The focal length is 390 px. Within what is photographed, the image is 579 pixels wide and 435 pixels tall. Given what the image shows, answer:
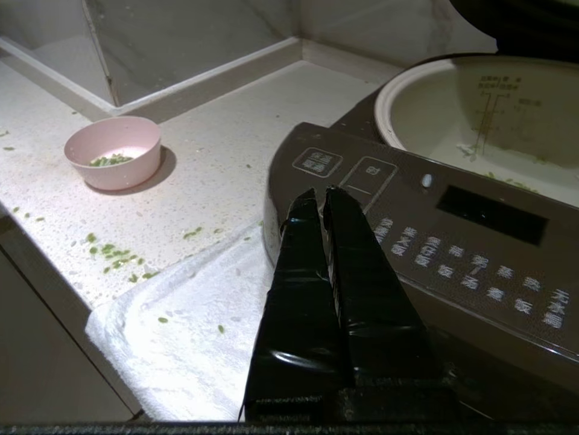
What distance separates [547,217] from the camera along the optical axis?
6.37 inches

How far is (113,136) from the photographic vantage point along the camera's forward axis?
1.801 feet

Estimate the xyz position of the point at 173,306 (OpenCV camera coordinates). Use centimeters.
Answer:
(-10.8, 8.4, 36.3)

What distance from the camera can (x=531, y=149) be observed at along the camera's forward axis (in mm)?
389

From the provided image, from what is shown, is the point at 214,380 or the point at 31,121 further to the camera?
the point at 31,121

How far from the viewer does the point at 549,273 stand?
145mm

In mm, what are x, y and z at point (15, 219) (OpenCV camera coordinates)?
(-329, 2, 467)

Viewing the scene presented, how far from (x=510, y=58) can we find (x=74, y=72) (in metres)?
0.60

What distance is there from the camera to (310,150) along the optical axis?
21.2cm

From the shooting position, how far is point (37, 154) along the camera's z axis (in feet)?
1.85

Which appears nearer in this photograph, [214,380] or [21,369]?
[214,380]

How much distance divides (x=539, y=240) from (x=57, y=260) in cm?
44.1

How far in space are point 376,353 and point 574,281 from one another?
0.12 metres

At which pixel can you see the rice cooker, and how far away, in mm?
[487,265], 152 mm

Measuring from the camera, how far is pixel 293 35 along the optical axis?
787 mm

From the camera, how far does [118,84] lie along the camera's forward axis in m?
0.56

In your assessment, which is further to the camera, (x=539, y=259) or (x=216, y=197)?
(x=216, y=197)

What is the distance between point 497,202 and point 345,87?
0.58 meters
